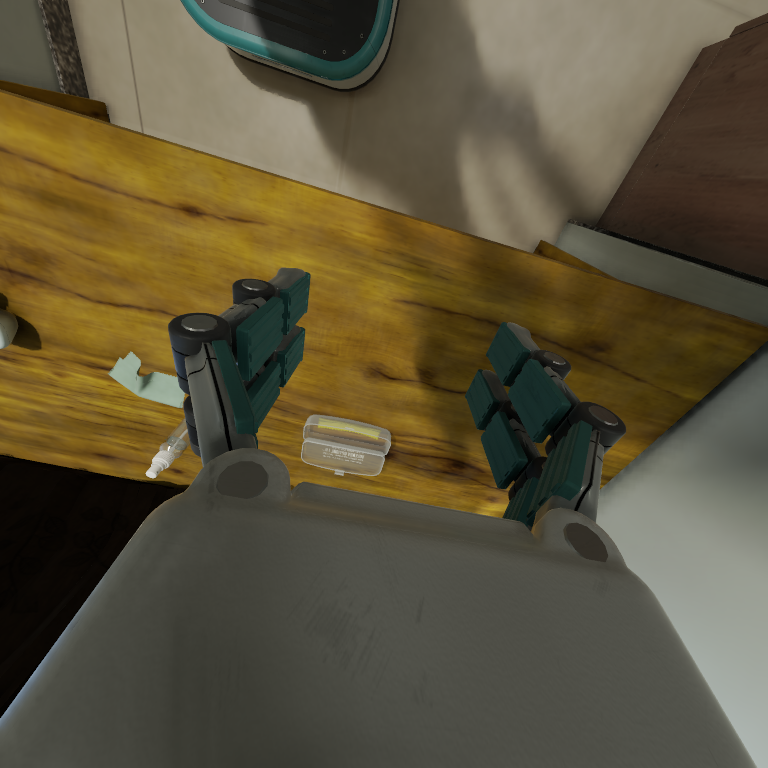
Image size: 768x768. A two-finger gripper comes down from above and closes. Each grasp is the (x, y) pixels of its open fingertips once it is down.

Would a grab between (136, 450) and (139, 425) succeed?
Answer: No

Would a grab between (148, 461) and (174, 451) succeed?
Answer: Yes

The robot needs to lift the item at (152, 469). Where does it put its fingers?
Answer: [[146, 445], [181, 471]]

